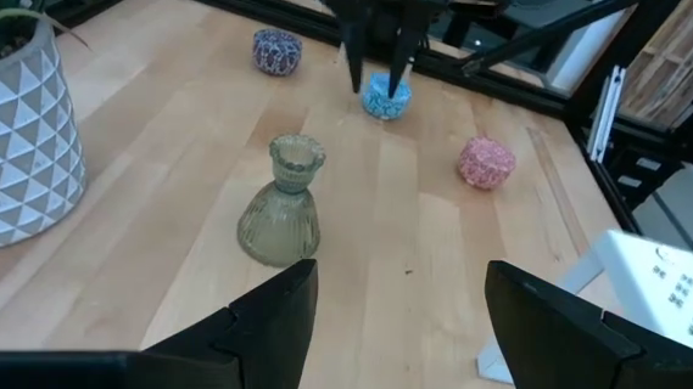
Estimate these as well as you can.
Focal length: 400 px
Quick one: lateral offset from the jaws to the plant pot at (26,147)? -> Left: 21.3 centimetres
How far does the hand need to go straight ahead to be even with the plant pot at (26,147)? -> 13.5 centimetres
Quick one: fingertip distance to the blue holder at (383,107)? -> 42.5 centimetres
